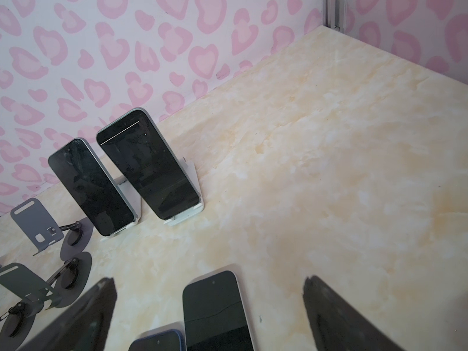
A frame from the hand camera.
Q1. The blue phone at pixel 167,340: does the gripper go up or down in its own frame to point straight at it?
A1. The gripper should go down.

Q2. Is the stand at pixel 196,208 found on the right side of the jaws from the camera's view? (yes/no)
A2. No

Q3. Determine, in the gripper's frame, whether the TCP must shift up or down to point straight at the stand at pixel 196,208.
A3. It's down in the gripper's frame.

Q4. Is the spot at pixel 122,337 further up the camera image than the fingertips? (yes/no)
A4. No.

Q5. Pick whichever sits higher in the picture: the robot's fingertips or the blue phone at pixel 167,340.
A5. In the picture, the robot's fingertips appear higher than the blue phone at pixel 167,340.

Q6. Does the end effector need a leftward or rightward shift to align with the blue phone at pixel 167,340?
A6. Going by the photo, left.

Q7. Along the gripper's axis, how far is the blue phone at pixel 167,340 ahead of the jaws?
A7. 5.4 cm ahead.

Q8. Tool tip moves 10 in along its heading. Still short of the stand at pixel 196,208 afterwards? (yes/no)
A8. No

